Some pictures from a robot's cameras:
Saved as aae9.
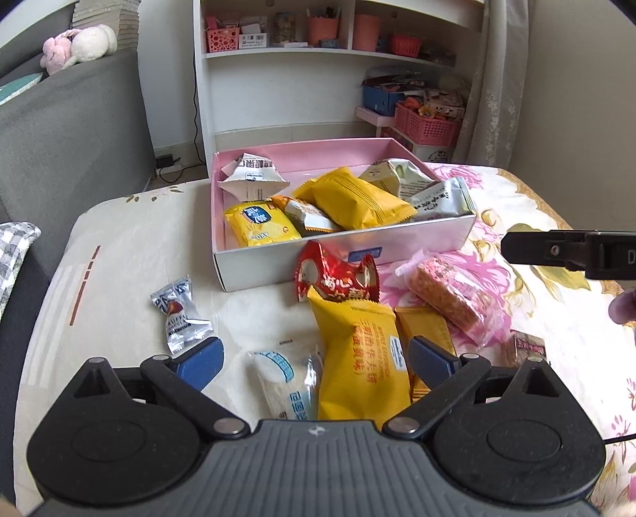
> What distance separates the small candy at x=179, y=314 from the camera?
8.2 in, roughly.
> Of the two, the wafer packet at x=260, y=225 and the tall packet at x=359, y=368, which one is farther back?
That's the wafer packet.
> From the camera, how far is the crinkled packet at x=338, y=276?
I'd say 9.1 in.
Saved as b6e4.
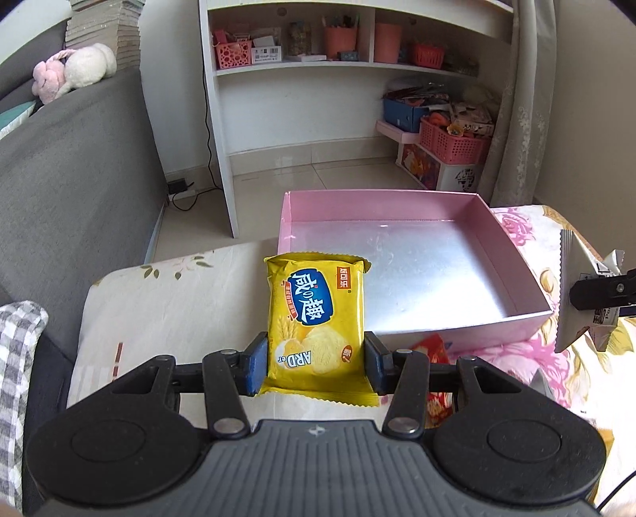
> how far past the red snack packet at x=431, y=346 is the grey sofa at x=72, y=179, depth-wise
6.1 in, approximately.
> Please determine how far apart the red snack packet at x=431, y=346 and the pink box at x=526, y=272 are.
It's about 5.9 in.
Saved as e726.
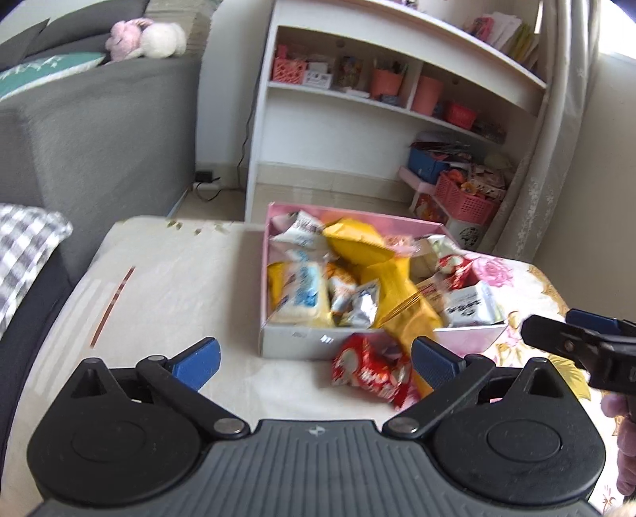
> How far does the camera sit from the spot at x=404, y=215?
It's 49.6 in away.
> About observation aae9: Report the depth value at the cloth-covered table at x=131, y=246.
11.1 in from the camera.
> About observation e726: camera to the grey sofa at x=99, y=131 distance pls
14.0 in, roughly.
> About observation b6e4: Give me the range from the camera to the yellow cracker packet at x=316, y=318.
Depth: 5.7 in.
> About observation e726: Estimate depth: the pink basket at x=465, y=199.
The depth is 35.5 in.
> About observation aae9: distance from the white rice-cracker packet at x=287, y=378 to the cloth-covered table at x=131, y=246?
It's about 9.1 in.
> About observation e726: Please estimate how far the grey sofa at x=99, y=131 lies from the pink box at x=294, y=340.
Somewhere around 18.2 in.
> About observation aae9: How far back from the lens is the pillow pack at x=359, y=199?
Somewhere near 10.9 in.
